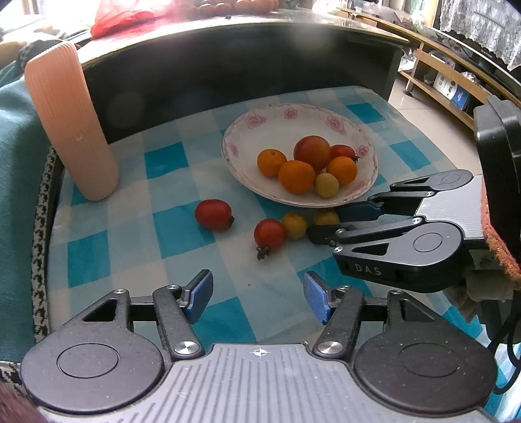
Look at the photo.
<question>If a robot misplaced the small red tomato at x=212, y=215 onto the tall pink ribbed cylinder at x=62, y=116's location, which direction in the image fixes it, right or left?</question>
<answer>right</answer>
<question>If the photo were rotated 90 degrees counterclockwise, would the small red tomato at x=212, y=215 appear above or below the tall pink ribbed cylinder at x=62, y=116?</question>
<answer>above</answer>
<question>Using top-left origin pixel coordinates, which of the small red tomato at x=212, y=215 or the tall pink ribbed cylinder at x=62, y=116 has the minimum vertical coordinate?</question>
<answer>the tall pink ribbed cylinder</answer>
<question>If the image were displayed upside down on a monitor, which of the small red tomato at x=212, y=215 or the tall pink ribbed cylinder at x=62, y=116 would a viewer see further up the screen?</question>
<answer>the small red tomato</answer>
